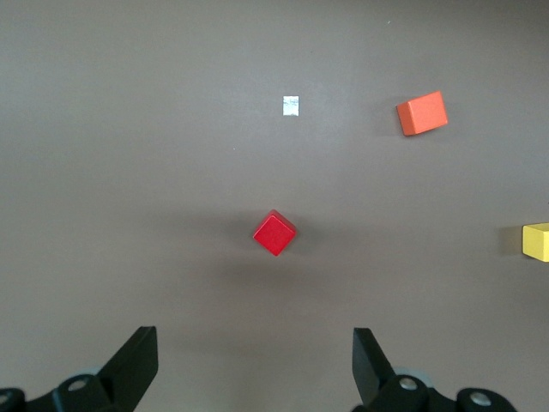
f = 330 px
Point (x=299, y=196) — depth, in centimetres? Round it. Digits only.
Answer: 54
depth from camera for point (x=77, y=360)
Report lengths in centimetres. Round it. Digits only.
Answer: 60
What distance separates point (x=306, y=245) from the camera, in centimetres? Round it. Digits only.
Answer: 56
